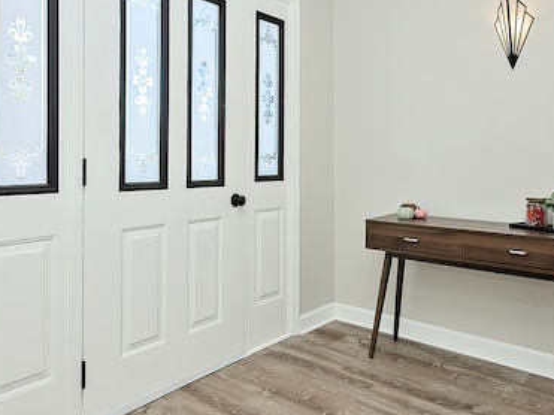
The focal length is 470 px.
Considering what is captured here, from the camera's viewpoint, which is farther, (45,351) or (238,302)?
(238,302)

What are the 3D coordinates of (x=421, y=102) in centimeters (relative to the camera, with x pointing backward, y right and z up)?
(-302, 95, 70)

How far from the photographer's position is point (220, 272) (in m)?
2.72

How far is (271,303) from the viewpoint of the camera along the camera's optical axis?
3.08 metres

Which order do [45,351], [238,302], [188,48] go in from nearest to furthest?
[45,351]
[188,48]
[238,302]

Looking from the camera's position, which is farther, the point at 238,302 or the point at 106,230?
the point at 238,302

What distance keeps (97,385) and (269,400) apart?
31.7 inches

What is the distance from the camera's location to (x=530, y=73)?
2586mm

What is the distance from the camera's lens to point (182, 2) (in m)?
2.35

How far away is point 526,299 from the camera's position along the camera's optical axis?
8.88 ft

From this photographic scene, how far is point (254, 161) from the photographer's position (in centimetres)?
289

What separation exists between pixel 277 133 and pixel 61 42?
1.47 m

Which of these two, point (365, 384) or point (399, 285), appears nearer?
point (365, 384)

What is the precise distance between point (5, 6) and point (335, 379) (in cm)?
232

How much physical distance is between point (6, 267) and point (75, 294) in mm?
309

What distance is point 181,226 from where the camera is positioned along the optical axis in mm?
2478

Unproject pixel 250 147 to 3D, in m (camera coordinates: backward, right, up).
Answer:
(-2.84, -0.16, 0.37)

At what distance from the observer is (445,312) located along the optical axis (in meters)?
3.03

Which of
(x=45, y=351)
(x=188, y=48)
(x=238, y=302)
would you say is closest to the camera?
(x=45, y=351)

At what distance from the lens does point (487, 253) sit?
241 cm

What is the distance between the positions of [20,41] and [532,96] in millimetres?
2574

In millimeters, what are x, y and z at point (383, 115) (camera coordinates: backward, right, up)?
(-3216, 741, 645)

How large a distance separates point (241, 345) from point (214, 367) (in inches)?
9.1
